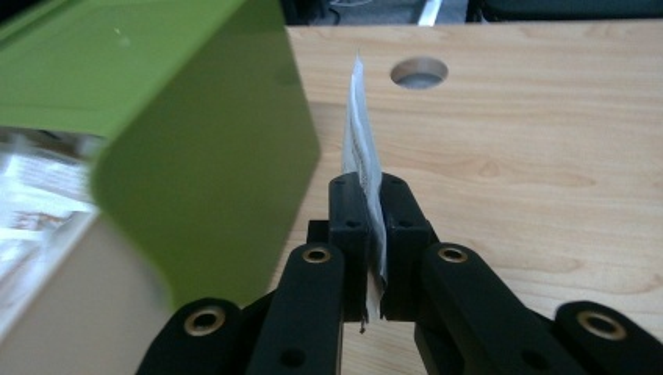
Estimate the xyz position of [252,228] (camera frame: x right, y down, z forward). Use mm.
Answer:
(-40, 21, 173)

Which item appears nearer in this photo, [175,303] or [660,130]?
[175,303]

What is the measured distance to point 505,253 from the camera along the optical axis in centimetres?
18.4

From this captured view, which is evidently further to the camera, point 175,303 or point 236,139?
point 236,139

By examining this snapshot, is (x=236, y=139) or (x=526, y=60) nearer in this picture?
(x=236, y=139)

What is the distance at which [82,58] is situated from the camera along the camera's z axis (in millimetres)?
141

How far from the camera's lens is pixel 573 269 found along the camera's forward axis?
173mm

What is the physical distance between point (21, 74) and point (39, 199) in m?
0.055

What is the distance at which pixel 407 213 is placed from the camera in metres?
0.083

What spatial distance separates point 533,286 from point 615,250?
0.157ft

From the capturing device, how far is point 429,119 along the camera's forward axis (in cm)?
26.1

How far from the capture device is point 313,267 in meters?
0.068

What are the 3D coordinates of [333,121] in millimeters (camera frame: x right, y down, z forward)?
(2, -54, 280)

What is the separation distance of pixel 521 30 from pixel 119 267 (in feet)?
1.193

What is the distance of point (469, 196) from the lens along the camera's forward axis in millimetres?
211

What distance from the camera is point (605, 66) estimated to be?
26.3 centimetres

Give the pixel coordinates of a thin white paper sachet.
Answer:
[360, 136]

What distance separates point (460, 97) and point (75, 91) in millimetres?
248
